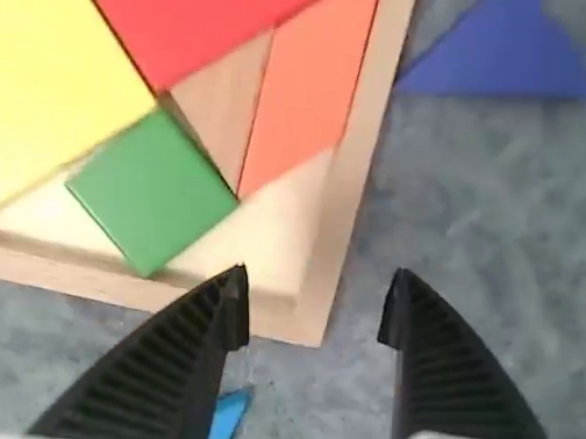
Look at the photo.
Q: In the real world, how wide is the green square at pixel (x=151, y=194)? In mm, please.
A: Looks like 37 millimeters.
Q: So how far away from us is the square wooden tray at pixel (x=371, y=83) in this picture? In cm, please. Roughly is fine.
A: It's roughly 15 centimeters from the lens.
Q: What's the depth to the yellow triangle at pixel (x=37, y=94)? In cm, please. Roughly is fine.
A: It's roughly 15 centimeters from the lens.
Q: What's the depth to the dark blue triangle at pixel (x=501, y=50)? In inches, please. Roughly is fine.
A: It's 6 inches away.
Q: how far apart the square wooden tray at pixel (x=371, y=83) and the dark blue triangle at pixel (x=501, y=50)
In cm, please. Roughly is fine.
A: That's roughly 4 centimeters.
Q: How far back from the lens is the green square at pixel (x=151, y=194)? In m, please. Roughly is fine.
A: I'd say 0.15 meters.
